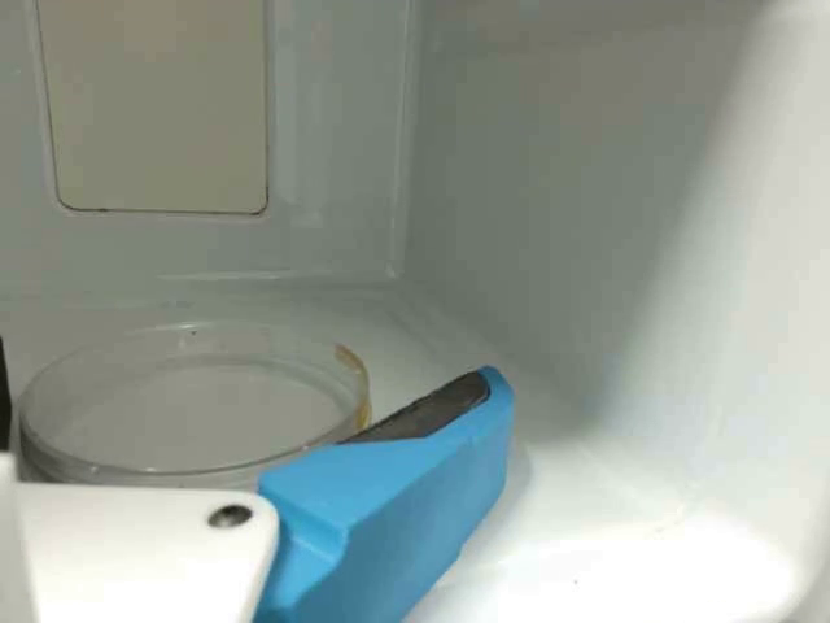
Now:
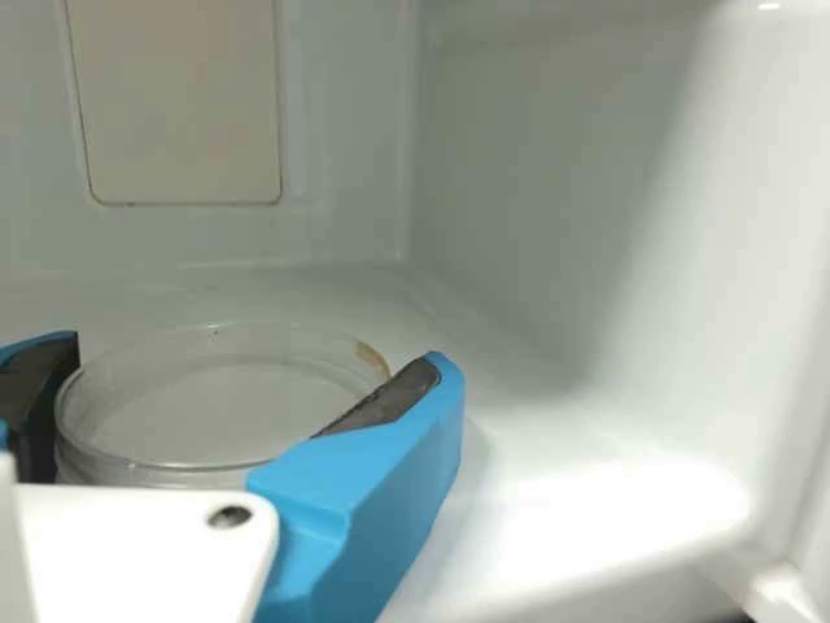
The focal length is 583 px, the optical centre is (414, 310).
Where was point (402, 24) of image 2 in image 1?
[402, 25]
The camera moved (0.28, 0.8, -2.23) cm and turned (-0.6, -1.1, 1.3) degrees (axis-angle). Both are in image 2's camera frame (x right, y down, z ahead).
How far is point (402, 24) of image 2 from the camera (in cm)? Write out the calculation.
Match in image 1: (402, 25)
Lens distortion: small
Corrected for the turn = (402, 25) rotated by (0.6, 1.1, -1.3) degrees = (407, 18)
Disparity in y = 18 - 24 = -6 px, too small to triangulate
Depth by eye ~ 31.7 cm
